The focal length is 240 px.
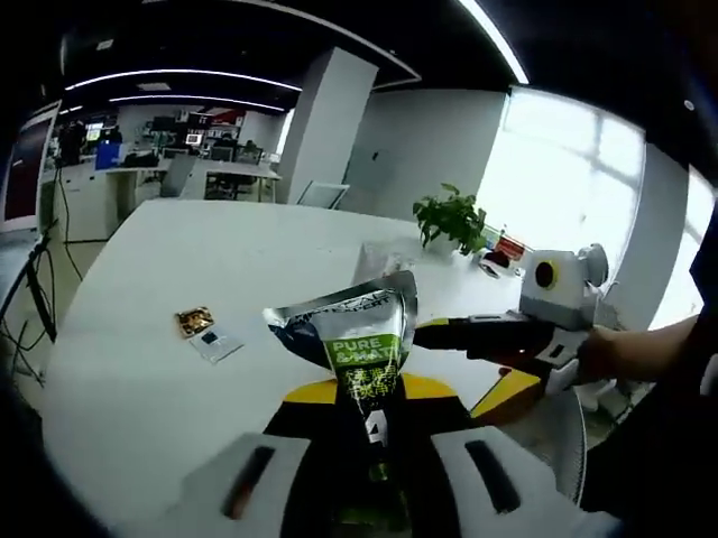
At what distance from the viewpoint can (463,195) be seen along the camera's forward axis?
2.479m

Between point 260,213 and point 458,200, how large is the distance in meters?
0.910

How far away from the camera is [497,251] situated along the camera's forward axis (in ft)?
4.688

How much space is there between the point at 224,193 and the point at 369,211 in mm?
2419

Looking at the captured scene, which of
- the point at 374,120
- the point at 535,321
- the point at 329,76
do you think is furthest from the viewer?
the point at 374,120

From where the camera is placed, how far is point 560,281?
14.7 cm

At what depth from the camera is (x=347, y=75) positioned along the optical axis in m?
2.296

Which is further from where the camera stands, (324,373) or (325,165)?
(325,165)

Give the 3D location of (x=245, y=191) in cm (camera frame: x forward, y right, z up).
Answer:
(311.9, -180.1, 115.9)

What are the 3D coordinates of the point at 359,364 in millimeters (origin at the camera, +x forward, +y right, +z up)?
(106, -2, -46)

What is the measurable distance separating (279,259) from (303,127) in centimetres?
260.4

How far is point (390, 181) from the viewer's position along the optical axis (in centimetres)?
324.1

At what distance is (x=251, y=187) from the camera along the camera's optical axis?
316.4 centimetres

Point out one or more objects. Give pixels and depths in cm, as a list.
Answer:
- green-and-silver sachet [357, 336]: 11.7 cm
- white table [168, 336]: 26.0 cm

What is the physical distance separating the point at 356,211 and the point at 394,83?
2294mm

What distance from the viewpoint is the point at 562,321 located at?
143mm

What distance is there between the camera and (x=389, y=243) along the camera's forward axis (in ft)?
3.460

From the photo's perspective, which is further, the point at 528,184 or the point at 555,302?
the point at 528,184
